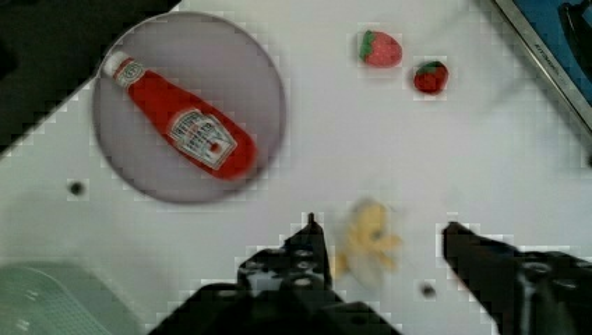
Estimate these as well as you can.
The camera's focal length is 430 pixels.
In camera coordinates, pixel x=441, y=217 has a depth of 57.1 cm.
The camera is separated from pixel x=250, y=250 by 56.5 cm.
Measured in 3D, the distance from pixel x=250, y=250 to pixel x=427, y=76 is 32.9 cm.
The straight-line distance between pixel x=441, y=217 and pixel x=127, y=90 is 43.5 cm.
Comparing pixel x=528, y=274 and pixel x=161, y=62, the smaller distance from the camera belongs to pixel x=528, y=274.
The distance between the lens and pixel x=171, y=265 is 56.0 cm.
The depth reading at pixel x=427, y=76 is 57.4 cm.
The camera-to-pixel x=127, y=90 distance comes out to 53.9 cm.
